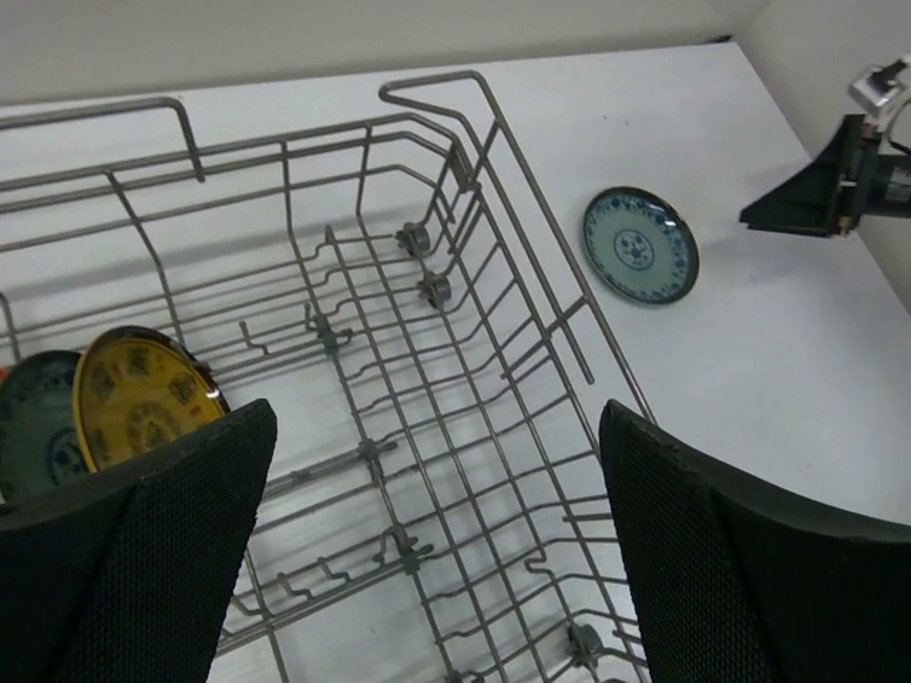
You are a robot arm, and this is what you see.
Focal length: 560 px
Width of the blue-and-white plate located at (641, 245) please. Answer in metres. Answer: 0.149 metres
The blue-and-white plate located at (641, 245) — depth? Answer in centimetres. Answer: 64.5 centimetres
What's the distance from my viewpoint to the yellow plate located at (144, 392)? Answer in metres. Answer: 0.363 metres
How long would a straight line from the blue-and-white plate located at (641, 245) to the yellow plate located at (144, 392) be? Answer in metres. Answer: 0.525 metres
